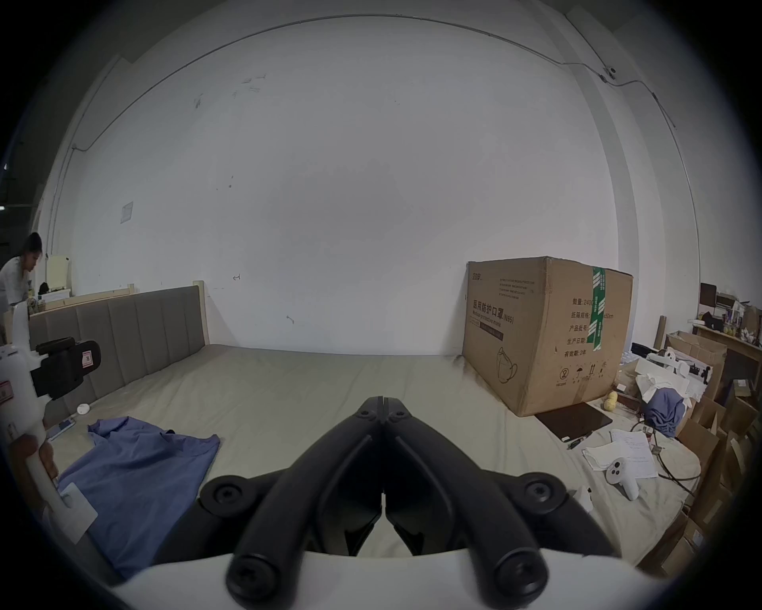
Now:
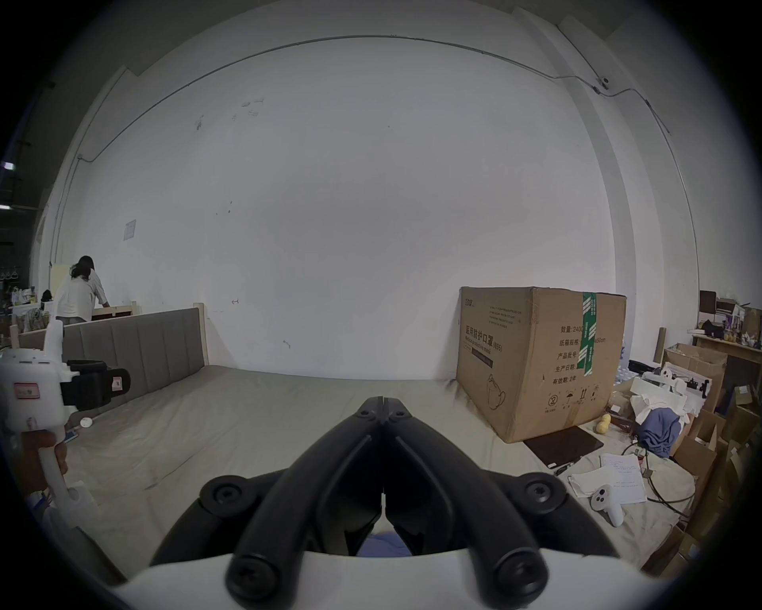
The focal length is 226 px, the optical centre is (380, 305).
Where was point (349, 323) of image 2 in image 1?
[354, 297]
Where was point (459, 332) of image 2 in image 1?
[466, 307]
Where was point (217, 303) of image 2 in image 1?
[217, 279]
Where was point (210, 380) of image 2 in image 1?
[211, 359]
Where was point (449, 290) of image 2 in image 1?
[456, 265]
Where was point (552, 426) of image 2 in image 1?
[562, 401]
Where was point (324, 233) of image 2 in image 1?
[329, 205]
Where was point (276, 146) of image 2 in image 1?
[279, 120]
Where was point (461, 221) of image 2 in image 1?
[469, 195]
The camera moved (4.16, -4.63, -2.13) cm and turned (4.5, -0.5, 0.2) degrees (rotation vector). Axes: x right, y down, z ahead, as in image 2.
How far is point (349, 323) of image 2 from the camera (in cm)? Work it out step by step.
Same point in image 1: (354, 297)
Lens distortion: small
Without the rotation = (354, 297) rotated by (-4.5, 0.5, -0.2) degrees = (356, 315)
Parallax in y = 315 - 323 = -8 px, too small to triangulate
Depth ~ 115.2 cm
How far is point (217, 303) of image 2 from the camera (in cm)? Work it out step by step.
Same point in image 1: (217, 279)
Lens distortion: too large to triangulate
Depth ~ 114.6 cm
